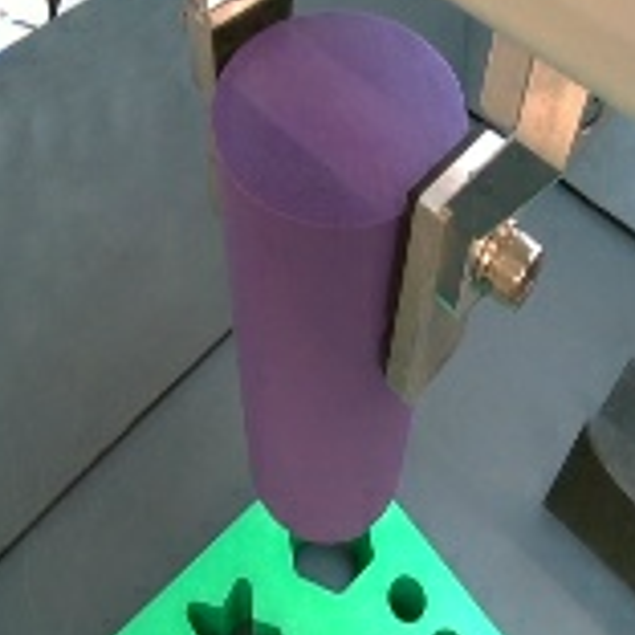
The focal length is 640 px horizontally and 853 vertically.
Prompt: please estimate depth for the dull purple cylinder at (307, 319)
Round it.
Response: 13 centimetres.

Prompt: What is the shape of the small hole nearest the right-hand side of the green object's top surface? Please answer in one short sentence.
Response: The hole is round.

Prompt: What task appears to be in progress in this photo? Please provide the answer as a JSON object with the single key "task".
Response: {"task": "holding a purple peg in a gripper above a green board with holes, apparently to insert it"}

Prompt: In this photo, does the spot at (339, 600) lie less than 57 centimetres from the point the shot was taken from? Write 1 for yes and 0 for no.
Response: 1

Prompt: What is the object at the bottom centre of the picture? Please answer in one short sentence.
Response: It is a green board with differently shaped holes cut into it.

